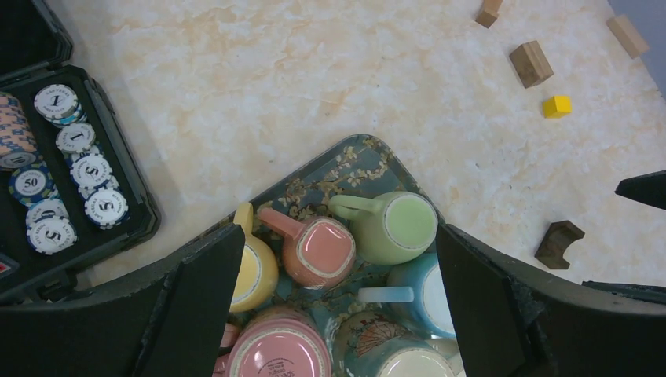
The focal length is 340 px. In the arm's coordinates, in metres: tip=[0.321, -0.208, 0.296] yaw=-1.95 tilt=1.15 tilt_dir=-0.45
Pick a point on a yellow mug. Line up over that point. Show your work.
Yellow mug: pixel (257, 275)
Where the gripper would land: (310, 260)
Error right in the image ≈ -0.046 m
Error up in the image ≈ -0.014 m
Image right, in the arm's axes = (cos(yaw), sin(yaw)) = (cos(-1.95), sin(-1.95)) = (-0.370, -0.929)
Image up, in the arm's axes = (-sin(yaw), cos(yaw)) = (0.929, -0.370)
Move = error right * image right + error up * image up = -0.046 * (-0.370, -0.929) + (-0.014) * (0.929, -0.370) = (0.004, 0.048) m
Target = tip + move = (0.321, -0.208) + (0.004, 0.048) = (0.325, -0.160) m
Distance to move = sqrt(0.004^2 + 0.048^2) = 0.048 m
Lined up already (within 0.02 m)? 0.048 >= 0.02, so no
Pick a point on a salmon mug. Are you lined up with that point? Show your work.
Salmon mug: pixel (320, 247)
Where the gripper would land: (310, 260)
Error right in the image ≈ 0.008 m
Error up in the image ≈ 0.012 m
Image right, in the arm's axes = (cos(yaw), sin(yaw)) = (cos(-1.95), sin(-1.95)) = (-0.370, -0.929)
Image up, in the arm's axes = (-sin(yaw), cos(yaw)) = (0.929, -0.370)
Move = error right * image right + error up * image up = 0.008 * (-0.370, -0.929) + 0.012 * (0.929, -0.370) = (0.008, -0.012) m
Target = tip + move = (0.321, -0.208) + (0.008, -0.012) = (0.329, -0.220) m
Distance to move = sqrt(0.008^2 + (-0.012)^2) = 0.014 m
Lined up (within 0.02 m)? 0.014 < 0.02, so yes
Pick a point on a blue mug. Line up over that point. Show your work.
Blue mug: pixel (415, 294)
Where the gripper would land: (310, 260)
Error right in the image ≈ 0.106 m
Error up in the image ≈ -0.031 m
Image right, in the arm's axes = (cos(yaw), sin(yaw)) = (cos(-1.95), sin(-1.95)) = (-0.370, -0.929)
Image up, in the arm's axes = (-sin(yaw), cos(yaw)) = (0.929, -0.370)
Move = error right * image right + error up * image up = 0.106 * (-0.370, -0.929) + (-0.031) * (0.929, -0.370) = (-0.068, -0.087) m
Target = tip + move = (0.321, -0.208) + (-0.068, -0.087) = (0.253, -0.295) m
Distance to move = sqrt((-0.068)^2 + (-0.087)^2) = 0.110 m
Lined up already (within 0.02 m)? 0.110 >= 0.02, so no
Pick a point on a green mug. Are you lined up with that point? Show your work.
Green mug: pixel (394, 219)
Where the gripper would land: (310, 260)
Error right in the image ≈ 0.081 m
Error up in the image ≈ 0.040 m
Image right, in the arm's axes = (cos(yaw), sin(yaw)) = (cos(-1.95), sin(-1.95)) = (-0.370, -0.929)
Image up, in the arm's axes = (-sin(yaw), cos(yaw)) = (0.929, -0.370)
Move = error right * image right + error up * image up = 0.081 * (-0.370, -0.929) + 0.040 * (0.929, -0.370) = (0.007, -0.090) m
Target = tip + move = (0.321, -0.208) + (0.007, -0.090) = (0.328, -0.298) m
Distance to move = sqrt(0.007^2 + (-0.090)^2) = 0.090 m
Lined up (within 0.02 m)? 0.090 >= 0.02, so no
